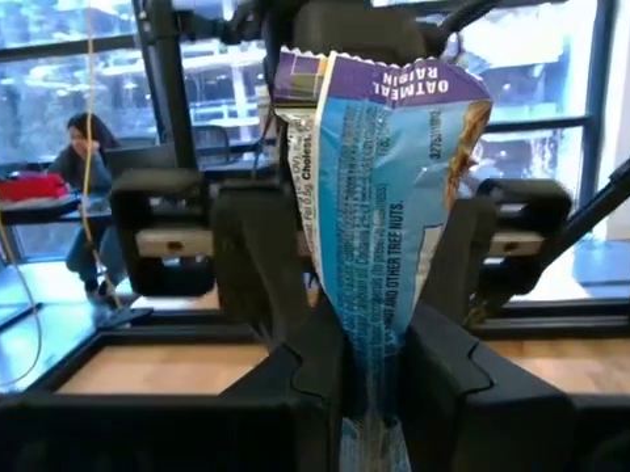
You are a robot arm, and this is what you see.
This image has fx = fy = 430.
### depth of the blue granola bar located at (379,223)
7.6 centimeters

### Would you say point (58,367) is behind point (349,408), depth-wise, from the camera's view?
Yes

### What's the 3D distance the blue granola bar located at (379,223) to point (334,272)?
1.3 centimeters

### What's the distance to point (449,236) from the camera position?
16.5 centimeters

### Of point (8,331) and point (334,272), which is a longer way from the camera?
Point (8,331)

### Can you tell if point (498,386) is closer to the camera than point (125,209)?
Yes

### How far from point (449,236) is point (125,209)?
12.8 centimeters

